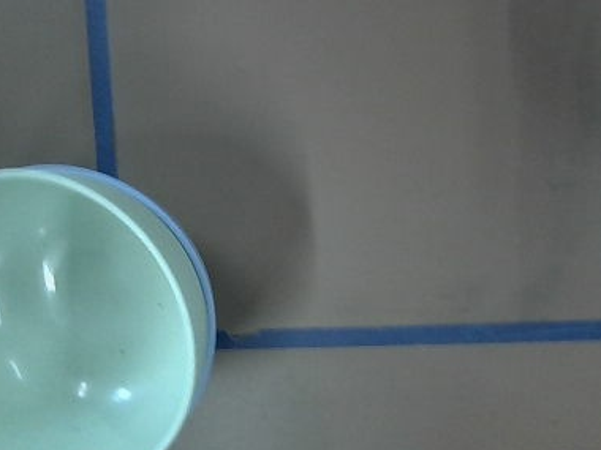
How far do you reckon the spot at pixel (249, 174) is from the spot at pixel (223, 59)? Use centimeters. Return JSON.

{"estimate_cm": 5.4}

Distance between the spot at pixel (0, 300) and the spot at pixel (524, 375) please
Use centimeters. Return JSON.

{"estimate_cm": 24.7}

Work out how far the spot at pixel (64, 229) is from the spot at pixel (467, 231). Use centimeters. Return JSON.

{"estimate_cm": 18.6}

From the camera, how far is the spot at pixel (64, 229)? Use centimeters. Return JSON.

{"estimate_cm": 33.9}

